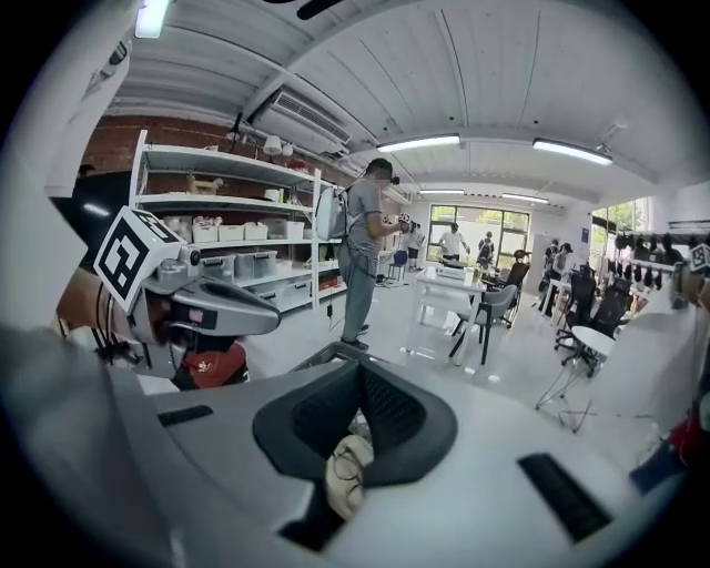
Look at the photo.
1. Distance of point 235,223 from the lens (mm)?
The depth of point 235,223 is 1697 mm.
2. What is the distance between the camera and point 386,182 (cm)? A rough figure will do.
The range from the camera to point 386,182 is 117 cm.
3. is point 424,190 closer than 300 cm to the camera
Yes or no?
no
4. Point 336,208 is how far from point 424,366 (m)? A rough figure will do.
A string stretched from point 424,366 to point 336,208 would measure 1.53 m.
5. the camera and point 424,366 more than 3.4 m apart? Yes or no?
no
